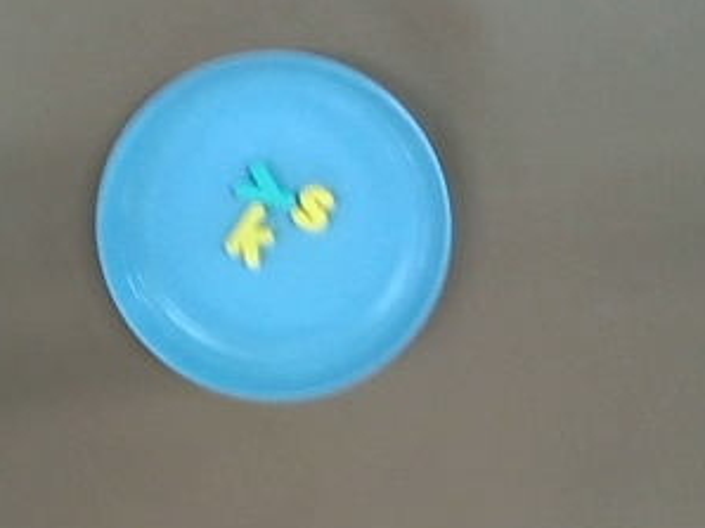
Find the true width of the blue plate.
0.200 m

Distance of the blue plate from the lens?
0.544 m

